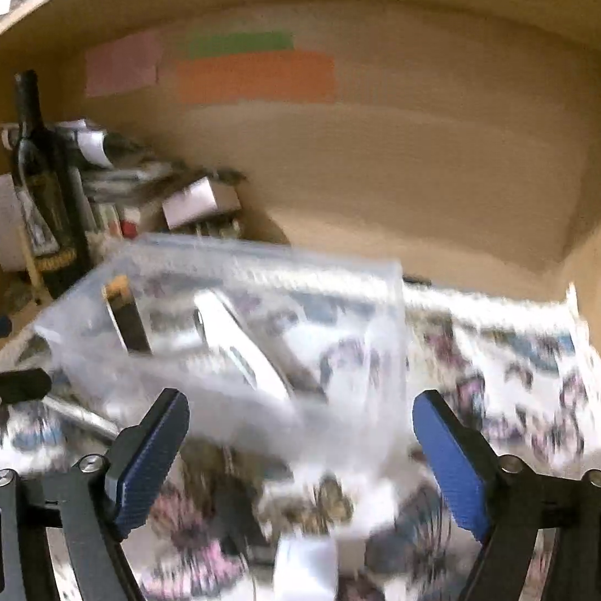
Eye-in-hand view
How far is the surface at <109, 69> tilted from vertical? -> approx. 1°
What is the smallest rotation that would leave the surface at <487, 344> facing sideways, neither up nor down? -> approx. 90°
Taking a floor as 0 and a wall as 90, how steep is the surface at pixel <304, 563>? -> approx. 22°
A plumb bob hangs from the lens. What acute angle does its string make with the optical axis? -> approx. 54°
